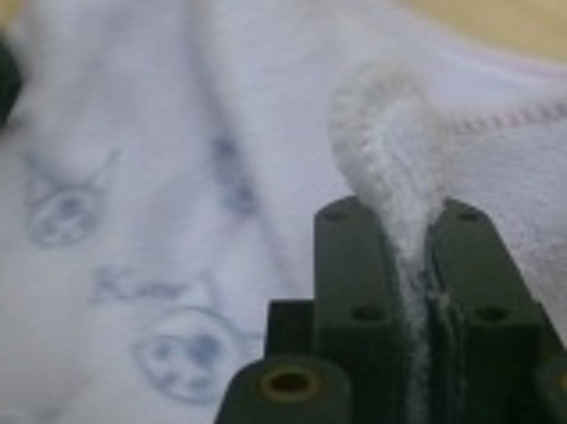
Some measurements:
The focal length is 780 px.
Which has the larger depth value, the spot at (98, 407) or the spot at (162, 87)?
the spot at (162, 87)
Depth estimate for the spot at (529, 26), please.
20.1 centimeters
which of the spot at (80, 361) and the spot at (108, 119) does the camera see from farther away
the spot at (108, 119)
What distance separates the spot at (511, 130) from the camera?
16.9 centimeters
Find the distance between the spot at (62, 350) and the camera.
16.9 centimeters
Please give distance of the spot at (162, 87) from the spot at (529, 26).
9.7 centimeters
